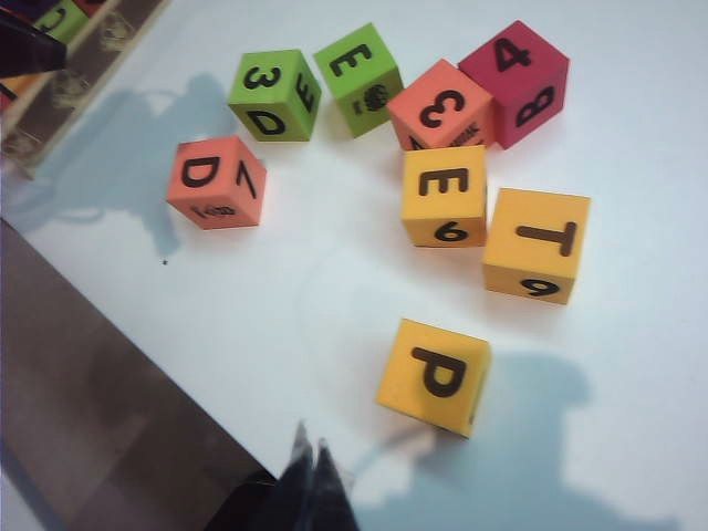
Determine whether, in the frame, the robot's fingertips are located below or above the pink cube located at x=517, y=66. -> below
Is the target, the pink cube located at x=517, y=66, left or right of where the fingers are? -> right
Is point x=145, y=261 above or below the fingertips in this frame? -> above
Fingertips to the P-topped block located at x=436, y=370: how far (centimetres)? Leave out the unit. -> 18.7
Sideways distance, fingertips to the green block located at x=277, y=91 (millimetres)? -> 61 left
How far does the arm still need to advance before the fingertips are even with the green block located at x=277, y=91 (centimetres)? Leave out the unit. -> 32.9
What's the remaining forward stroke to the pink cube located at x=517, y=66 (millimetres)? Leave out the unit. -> 289
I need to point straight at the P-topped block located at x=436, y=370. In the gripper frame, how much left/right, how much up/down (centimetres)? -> 4.8 right; 11.1 down
